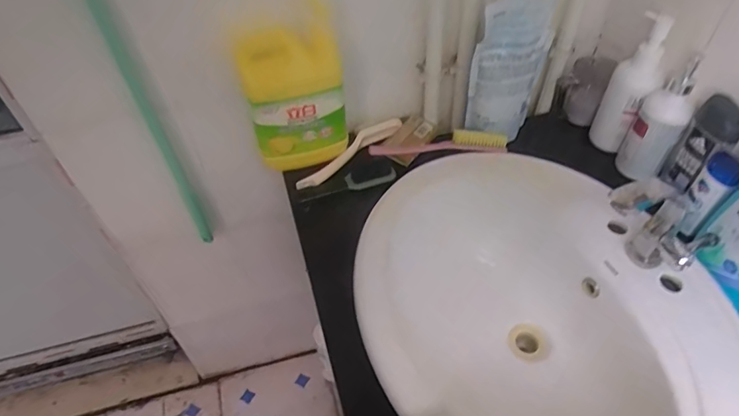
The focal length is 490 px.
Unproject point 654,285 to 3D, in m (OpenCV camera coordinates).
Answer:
(0.377, 0.103, 0.649)

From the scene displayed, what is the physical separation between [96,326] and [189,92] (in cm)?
91.0

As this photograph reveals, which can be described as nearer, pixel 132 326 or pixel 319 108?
pixel 319 108

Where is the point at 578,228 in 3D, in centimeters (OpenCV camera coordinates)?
(29.9, 3.0, 70.3)

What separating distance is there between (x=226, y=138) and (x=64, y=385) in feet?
3.168

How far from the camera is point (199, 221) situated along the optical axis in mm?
887

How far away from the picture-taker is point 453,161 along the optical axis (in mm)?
733

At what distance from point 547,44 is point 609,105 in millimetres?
148

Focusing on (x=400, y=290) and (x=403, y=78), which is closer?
(x=400, y=290)

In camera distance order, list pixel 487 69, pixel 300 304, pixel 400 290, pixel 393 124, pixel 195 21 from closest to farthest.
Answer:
pixel 195 21 < pixel 400 290 < pixel 487 69 < pixel 393 124 < pixel 300 304

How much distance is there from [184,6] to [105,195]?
0.549 m

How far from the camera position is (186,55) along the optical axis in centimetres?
62.5

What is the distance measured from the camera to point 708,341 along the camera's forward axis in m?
0.593

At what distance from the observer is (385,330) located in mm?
616

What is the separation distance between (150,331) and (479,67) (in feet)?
3.629

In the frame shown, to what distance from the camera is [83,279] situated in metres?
1.192

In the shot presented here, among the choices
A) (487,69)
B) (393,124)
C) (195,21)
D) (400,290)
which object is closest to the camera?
(195,21)

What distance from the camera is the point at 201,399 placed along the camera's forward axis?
1300mm

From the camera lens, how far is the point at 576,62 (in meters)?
0.819

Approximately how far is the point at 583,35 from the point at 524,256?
0.404m

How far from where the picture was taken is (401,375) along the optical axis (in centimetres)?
58.7

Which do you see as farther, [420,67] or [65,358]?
[65,358]

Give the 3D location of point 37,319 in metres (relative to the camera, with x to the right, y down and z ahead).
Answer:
(-0.835, 0.280, 1.234)
